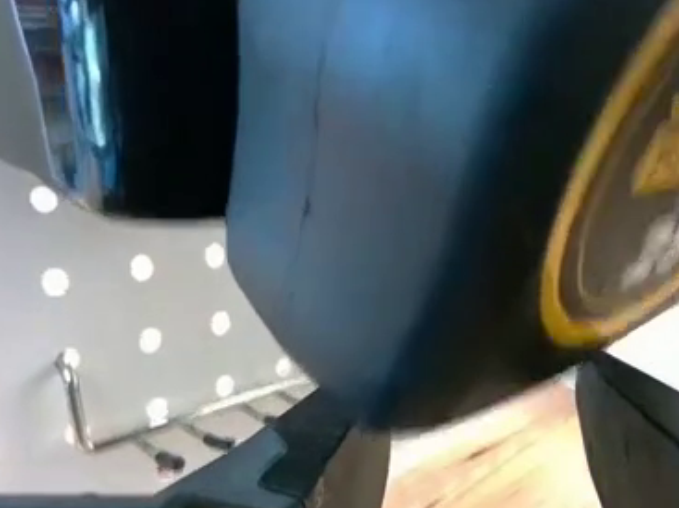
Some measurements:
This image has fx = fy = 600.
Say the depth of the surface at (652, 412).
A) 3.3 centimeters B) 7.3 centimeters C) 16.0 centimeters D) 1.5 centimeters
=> B
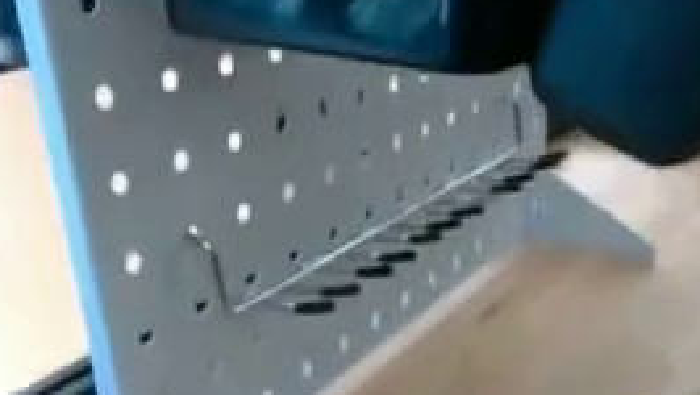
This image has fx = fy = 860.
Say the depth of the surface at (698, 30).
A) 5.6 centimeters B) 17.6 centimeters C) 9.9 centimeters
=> B
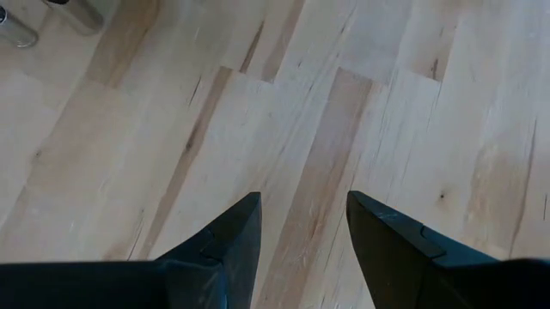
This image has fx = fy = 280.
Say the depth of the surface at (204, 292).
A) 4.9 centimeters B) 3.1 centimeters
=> A
